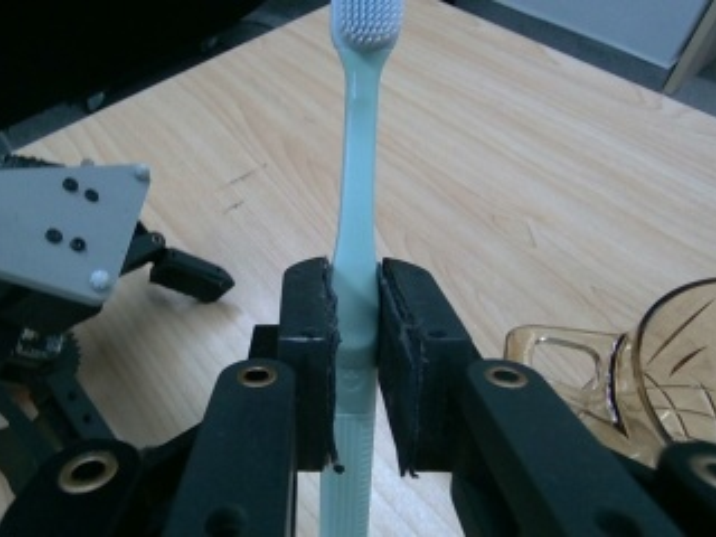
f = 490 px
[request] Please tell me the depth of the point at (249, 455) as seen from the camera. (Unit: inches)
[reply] It's 2.2 inches away.
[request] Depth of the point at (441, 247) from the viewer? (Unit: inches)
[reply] It's about 11.7 inches away.
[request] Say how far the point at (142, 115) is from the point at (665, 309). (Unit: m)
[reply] Roughly 0.376 metres.
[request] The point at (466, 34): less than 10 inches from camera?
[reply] No
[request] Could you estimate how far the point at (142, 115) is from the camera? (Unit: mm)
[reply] It's 380 millimetres away.
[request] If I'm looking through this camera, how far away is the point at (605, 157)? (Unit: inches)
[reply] Roughly 13.6 inches.
